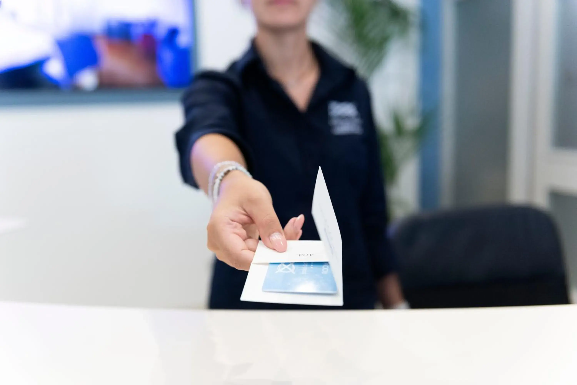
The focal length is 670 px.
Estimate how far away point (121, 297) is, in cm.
123.3
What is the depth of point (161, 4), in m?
1.243
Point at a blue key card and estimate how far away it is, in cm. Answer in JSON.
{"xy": [300, 278], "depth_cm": 80.2}
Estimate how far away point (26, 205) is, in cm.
116.5
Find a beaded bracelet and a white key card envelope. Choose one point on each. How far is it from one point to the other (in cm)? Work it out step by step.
Beaded bracelet: pixel (222, 176), depth: about 94.0 cm
White key card envelope: pixel (302, 264), depth: about 82.4 cm
Difference in the image plane: about 15.5 cm
Depth difference = 94.0 - 82.4 = 11.6 cm
Straight-line distance = sqrt(difference in the image plane^2 + depth difference^2) = sqrt(15.5^2 + 11.6^2) = 19.4 cm
